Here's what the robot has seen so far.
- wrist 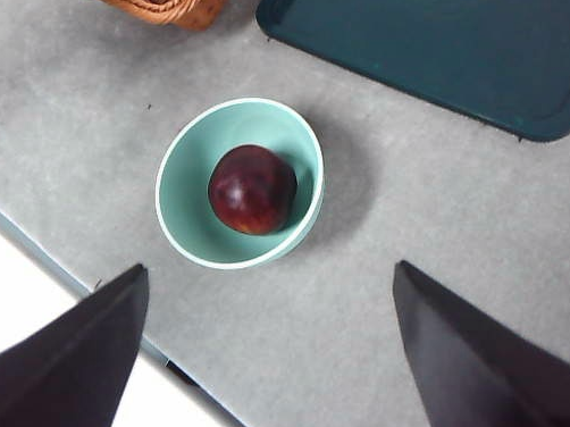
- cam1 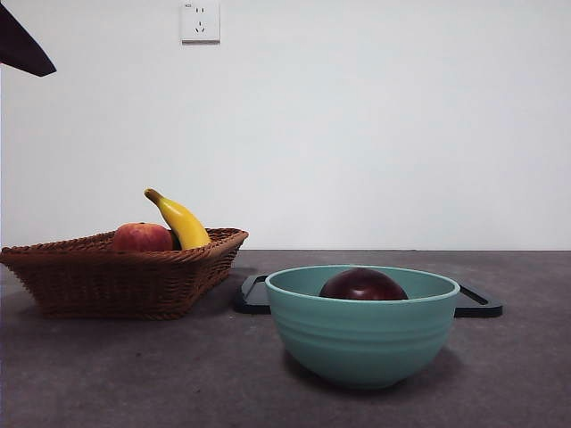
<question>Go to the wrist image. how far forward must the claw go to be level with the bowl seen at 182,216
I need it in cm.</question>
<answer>I'd say 22.3 cm.</answer>
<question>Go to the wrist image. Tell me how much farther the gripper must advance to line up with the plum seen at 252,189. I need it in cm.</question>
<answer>Approx. 19.7 cm.</answer>
